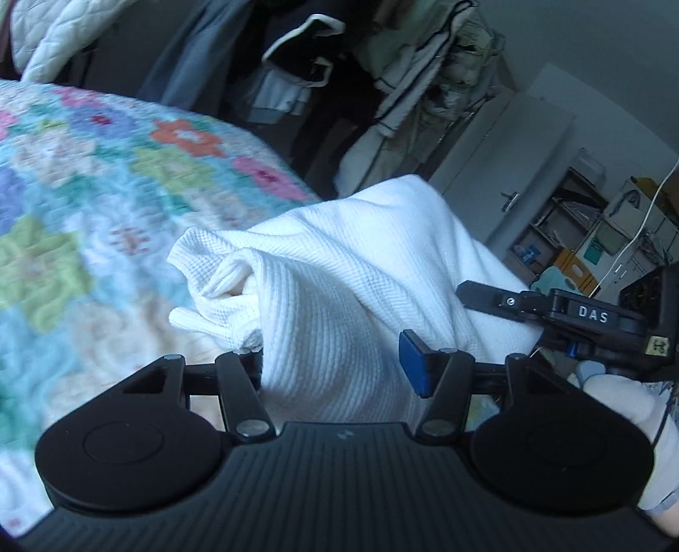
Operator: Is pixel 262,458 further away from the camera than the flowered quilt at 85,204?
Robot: no
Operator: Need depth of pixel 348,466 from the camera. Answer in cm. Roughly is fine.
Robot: Roughly 5 centimeters.
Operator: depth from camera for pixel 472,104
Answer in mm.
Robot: The depth is 1543 millimeters.
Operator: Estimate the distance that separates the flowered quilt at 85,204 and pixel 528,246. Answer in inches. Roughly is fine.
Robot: Estimated: 110 inches.
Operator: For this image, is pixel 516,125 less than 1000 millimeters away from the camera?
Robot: no
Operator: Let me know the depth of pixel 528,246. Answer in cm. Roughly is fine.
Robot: Estimated at 235 centimeters.
